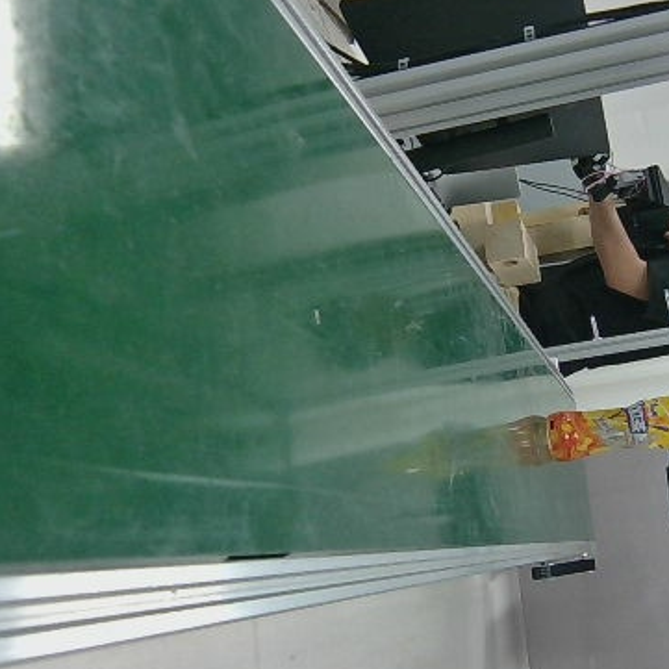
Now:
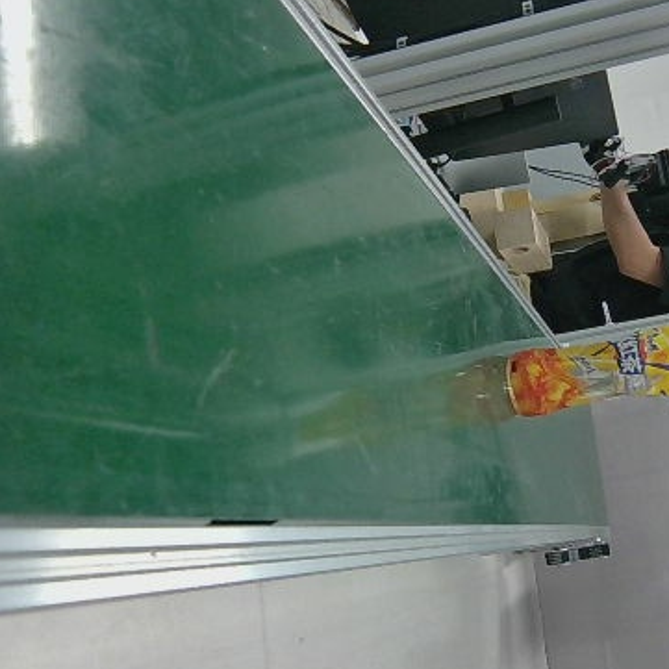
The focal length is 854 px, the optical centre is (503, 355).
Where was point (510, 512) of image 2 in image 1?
[500, 532]
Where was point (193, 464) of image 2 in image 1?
[212, 501]
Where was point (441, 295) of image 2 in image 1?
[441, 317]
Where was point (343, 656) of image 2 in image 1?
out of view
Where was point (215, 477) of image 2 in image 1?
[233, 513]
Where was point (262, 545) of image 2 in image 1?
[275, 579]
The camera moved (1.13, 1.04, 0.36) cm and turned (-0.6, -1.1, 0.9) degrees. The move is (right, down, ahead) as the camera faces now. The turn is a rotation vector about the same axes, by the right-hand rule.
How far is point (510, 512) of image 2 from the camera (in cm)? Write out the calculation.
Same point in image 1: (500, 532)
Lens distortion: small
Corrected for the turn = (500, 532) rotated by (0.6, 1.1, -0.9) degrees = (519, 523)
Disparity in y = 523 - 512 = 11 px
Pixels from centre = 523 - 355 = 168 px
Depth = (focal length * move down - pixels from centre * move ahead) / disparity = (854 * 1.04 - 168 * 0.36) / 11 = (888.16 - 60.48) / 11 = 827.68 / 11 = 75.2 cm
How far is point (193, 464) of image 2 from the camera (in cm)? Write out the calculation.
Same point in image 1: (212, 501)
Lens distortion: small
Corrected for the turn = (212, 501) rotated by (0.6, 1.1, -0.9) degrees = (233, 495)
Disparity in x = 233 - 193 = 40 px
Pixels from centre = 233 - 503 = -270 px
Depth = (focal length * move right - pixels from centre * move ahead) / disparity = (854 * 1.13 - (-270) * 0.36) / 40 = (965.02 - (-97.2)) / 40 = 1062.22 / 40 = 26.6 cm
